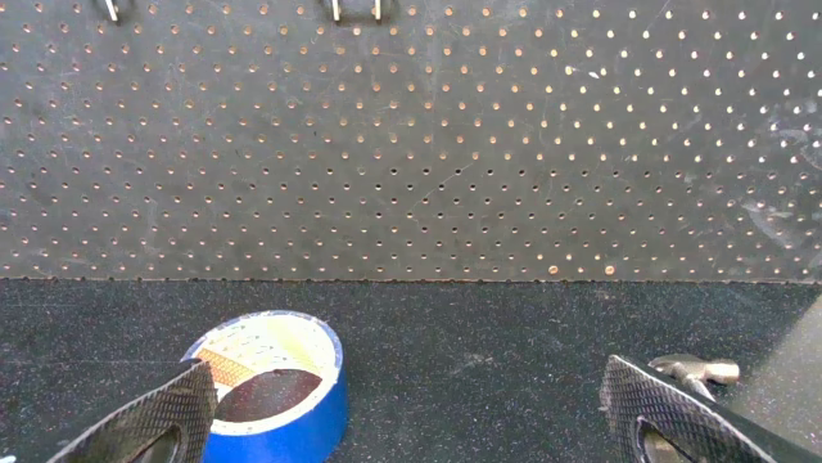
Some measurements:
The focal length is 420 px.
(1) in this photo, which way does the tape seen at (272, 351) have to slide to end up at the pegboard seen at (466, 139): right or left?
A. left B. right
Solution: B
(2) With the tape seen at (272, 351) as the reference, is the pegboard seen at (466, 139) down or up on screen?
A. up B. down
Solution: A
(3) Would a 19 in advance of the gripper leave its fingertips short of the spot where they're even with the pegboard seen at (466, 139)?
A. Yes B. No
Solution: B
